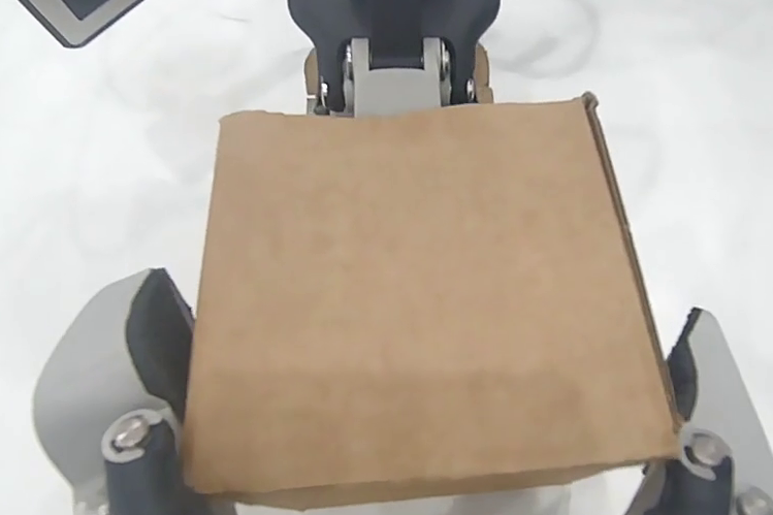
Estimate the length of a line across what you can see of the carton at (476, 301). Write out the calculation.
Actual size ≈ 8.1 cm
Edges: (196, 313), (645, 295)
Apparent size = √((645 - 196)² + (313 - 295)²) = 449 px
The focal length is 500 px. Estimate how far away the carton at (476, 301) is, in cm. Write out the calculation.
Distance from the camera = focal length · actual size / apparent size = 500 · 8.1 / 449 = 9.0 cm
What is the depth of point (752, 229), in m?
0.19
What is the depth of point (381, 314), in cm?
8.6
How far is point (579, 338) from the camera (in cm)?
8.4
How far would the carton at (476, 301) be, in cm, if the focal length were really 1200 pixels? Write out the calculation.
Distance from the camera = focal length · actual size / apparent size = 1200 · 8.1 / 449 = 21.6 cm
